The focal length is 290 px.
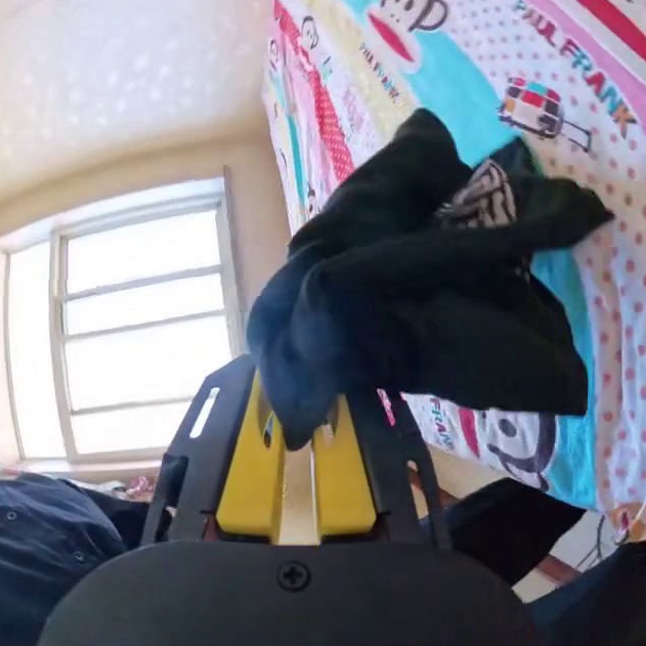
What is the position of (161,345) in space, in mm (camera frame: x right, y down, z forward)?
(-977, 119, 1553)

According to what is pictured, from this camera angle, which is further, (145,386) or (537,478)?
(145,386)

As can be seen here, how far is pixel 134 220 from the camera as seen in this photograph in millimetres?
1619

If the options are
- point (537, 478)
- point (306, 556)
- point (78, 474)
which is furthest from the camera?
point (78, 474)

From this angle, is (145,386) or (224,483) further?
(145,386)

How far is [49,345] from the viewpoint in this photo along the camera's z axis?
1410mm

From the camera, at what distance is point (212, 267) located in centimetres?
167.7

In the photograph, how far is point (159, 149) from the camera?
1.46 meters

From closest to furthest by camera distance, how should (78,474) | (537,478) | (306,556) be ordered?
(306,556) < (537,478) < (78,474)

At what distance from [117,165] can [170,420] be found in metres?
1.68

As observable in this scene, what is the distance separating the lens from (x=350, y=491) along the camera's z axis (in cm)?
6.2

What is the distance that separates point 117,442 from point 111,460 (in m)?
0.12

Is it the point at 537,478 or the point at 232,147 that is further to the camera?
the point at 232,147

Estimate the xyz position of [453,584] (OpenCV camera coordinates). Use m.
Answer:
(0.027, 0.048, 0.037)

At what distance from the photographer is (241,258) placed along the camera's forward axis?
154.3 centimetres

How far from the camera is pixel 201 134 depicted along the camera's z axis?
1462 millimetres

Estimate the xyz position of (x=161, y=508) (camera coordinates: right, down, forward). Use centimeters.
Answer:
(-4.0, 4.5, 5.4)

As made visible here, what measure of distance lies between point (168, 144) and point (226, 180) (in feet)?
1.58

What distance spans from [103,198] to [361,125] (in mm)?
1757

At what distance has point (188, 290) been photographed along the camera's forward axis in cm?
164.5

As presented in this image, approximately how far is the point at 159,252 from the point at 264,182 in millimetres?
804

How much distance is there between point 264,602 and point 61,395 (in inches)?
87.81

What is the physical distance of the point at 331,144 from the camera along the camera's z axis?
23.72 inches
